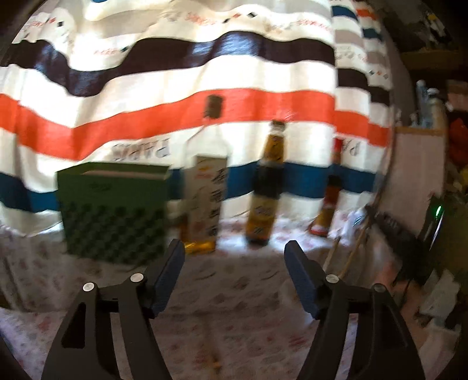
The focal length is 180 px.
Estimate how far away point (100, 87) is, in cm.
21.5
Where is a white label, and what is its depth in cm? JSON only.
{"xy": [205, 199], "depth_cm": 26.4}
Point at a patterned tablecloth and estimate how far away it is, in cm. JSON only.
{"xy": [249, 316], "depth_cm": 31.8}
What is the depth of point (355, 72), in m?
0.298
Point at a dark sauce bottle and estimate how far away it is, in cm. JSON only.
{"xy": [265, 187], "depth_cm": 32.3}
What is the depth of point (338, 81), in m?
0.335
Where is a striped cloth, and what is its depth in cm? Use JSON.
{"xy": [175, 73], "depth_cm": 25.2}
